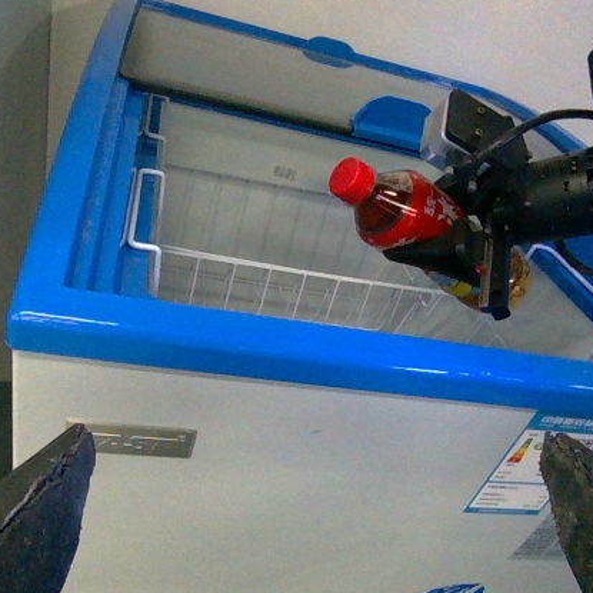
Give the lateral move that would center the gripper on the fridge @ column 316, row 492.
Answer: 2.6 centimeters right, roughly.
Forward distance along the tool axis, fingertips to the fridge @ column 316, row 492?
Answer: Approximately 18.9 centimeters.
